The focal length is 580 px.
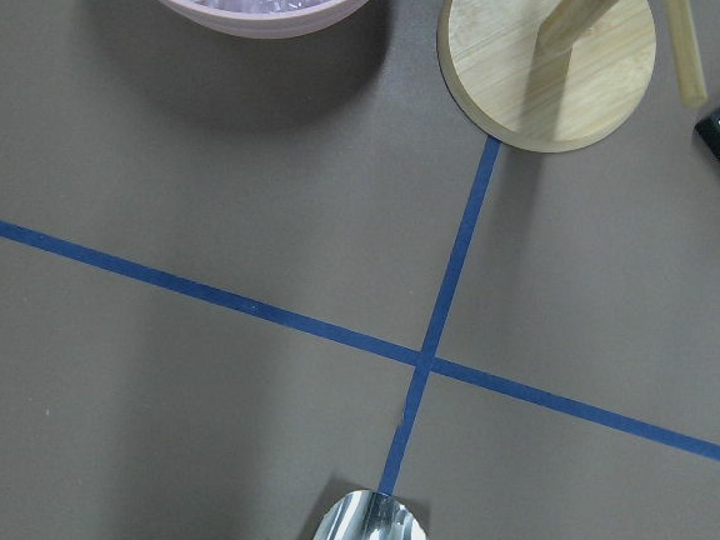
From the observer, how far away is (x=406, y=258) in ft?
1.261

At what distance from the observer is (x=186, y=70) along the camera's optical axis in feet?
1.247

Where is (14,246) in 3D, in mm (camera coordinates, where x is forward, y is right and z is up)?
(368, -220, 15)

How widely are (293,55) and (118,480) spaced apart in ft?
0.975

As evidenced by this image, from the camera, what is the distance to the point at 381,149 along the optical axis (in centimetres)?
38.6

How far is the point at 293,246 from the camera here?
38.0 centimetres

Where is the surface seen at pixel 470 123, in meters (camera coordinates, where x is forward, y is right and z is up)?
(0.391, 0.075, 0.100)

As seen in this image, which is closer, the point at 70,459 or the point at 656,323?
the point at 70,459

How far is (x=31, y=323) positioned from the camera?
36.7cm

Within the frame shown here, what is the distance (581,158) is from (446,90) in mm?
104

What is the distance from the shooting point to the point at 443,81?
392 millimetres

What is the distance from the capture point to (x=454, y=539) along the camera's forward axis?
1.243ft

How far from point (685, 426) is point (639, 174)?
17.5cm

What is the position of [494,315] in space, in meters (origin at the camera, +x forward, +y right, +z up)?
(0.387, 0.090, -0.031)

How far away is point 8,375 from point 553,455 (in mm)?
355

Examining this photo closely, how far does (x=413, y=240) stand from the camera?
385 millimetres

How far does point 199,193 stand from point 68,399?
15.4 centimetres

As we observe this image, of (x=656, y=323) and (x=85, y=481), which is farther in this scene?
(x=656, y=323)

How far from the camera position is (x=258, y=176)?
0.380m

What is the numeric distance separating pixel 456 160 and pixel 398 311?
11.0 centimetres
